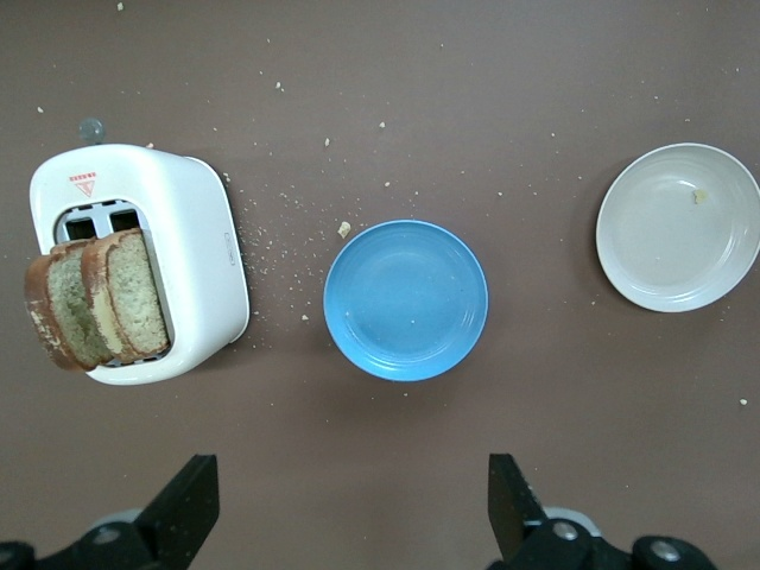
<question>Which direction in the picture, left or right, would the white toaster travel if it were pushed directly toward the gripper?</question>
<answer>right</answer>
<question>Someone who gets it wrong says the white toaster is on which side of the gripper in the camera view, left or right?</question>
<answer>right</answer>
